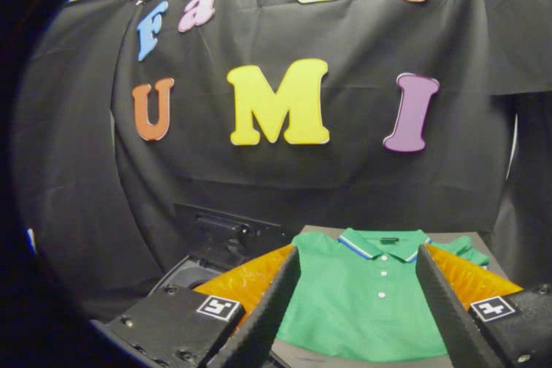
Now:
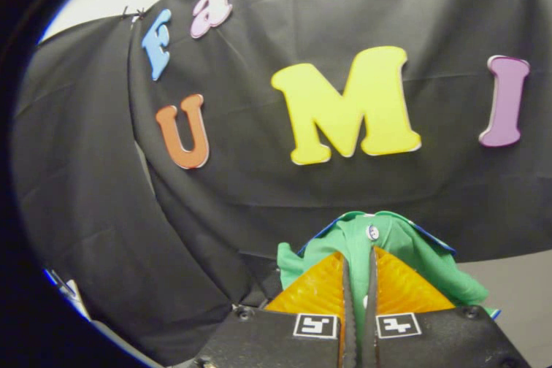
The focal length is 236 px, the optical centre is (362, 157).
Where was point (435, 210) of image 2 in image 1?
[339, 199]
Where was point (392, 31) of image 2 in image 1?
[324, 47]
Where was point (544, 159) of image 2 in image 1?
[446, 166]
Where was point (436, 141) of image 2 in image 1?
[345, 139]
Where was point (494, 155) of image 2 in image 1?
[401, 160]
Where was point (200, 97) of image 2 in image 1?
[172, 81]
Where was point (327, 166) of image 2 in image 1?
[256, 149]
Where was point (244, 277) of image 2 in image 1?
[178, 250]
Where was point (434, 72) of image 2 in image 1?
[349, 83]
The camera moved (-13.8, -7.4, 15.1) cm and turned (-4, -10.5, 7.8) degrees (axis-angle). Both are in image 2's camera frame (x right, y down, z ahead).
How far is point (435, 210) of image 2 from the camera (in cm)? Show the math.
Same point in image 1: (339, 199)
Lens distortion: too large to triangulate
Depth by eye: about 69.6 cm
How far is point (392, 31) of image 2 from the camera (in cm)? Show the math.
Same point in image 1: (324, 47)
Lens distortion: too large to triangulate
Depth by eye: about 53.5 cm
